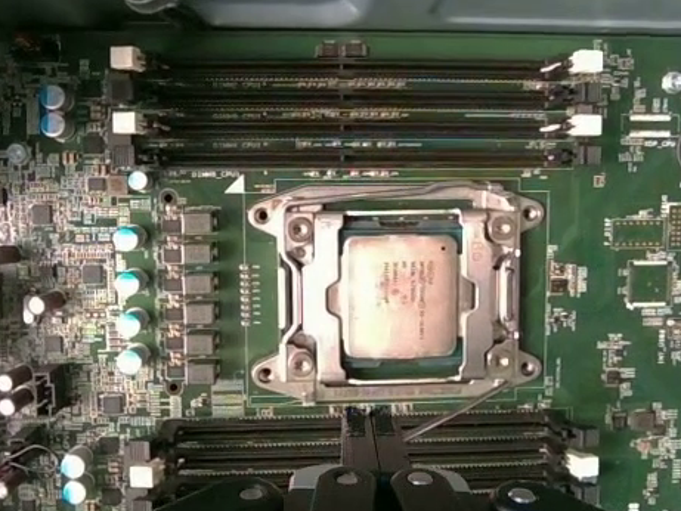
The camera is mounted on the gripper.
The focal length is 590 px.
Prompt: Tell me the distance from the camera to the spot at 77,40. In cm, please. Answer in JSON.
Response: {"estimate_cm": 19.8}

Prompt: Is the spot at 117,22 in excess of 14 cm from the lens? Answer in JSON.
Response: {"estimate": true}

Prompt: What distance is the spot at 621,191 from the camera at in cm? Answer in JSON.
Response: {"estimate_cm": 21.2}

